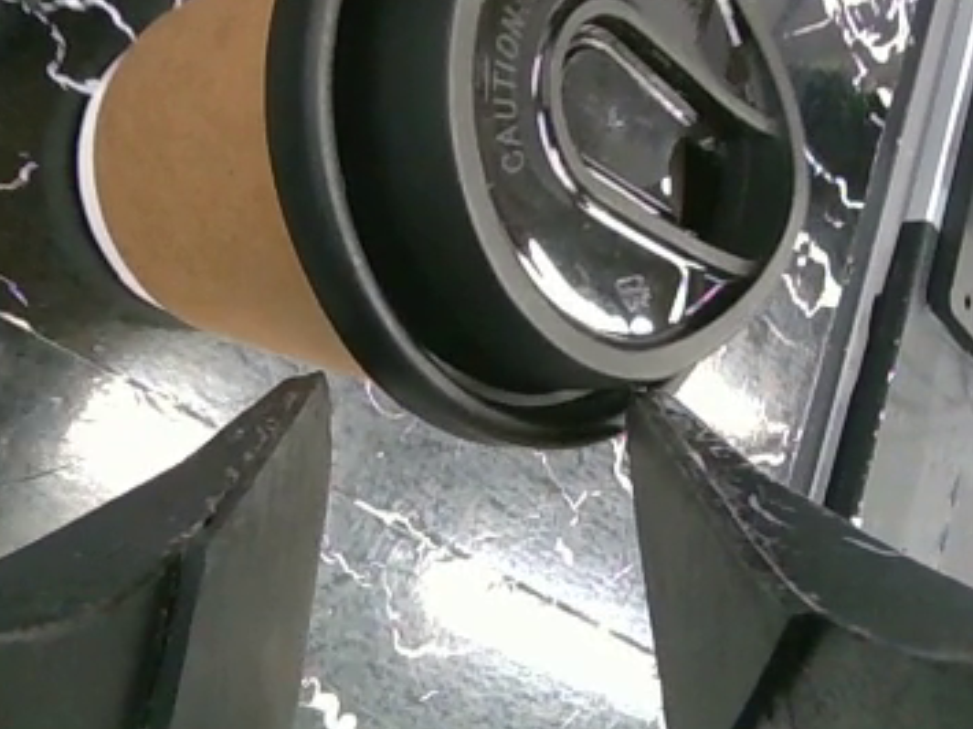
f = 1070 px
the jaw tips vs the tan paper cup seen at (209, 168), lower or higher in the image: lower
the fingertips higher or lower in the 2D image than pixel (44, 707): higher
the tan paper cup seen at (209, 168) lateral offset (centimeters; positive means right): -3.8
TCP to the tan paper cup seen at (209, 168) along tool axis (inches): 0.9
